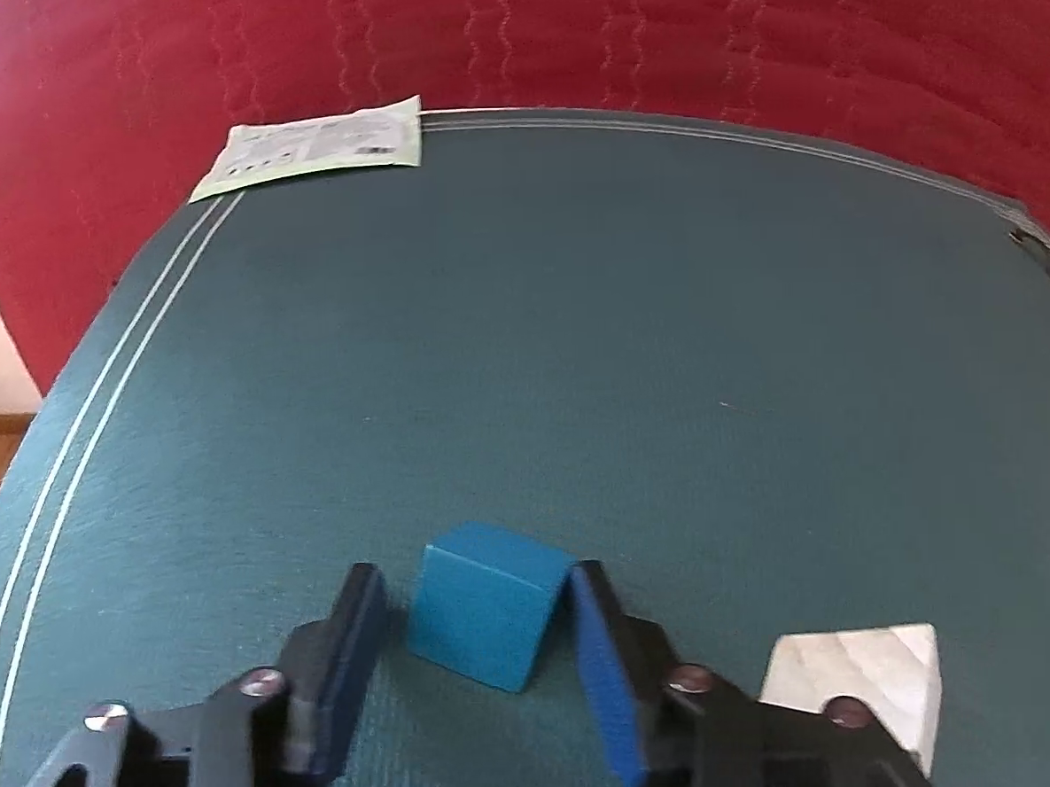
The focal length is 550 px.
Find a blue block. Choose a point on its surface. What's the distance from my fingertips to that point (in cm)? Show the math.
Where the fingertips would meet: at (479, 576), depth ~ 13.1 cm
Blue block: at (489, 586), depth ~ 11.3 cm
Forward = object depth - fingertip depth = 11.3 - 13.1 = -1.8 cm
Right of the fingertips ~ 0.2 cm
Down from the fingertips ~ -0.3 cm
Straight-line distance = sqrt(forward**2 + right**2 + down**2) = sqrt((-1.8)**2 + 0.2**2 + (-0.3)**2) = 1.8 cm
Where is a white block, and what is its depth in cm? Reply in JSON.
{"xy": [888, 670], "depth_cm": 8.4}
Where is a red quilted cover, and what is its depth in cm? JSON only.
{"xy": [789, 13], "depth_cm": 27.9}
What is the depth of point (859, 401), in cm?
16.4
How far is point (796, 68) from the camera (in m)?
0.312
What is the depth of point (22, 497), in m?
0.149
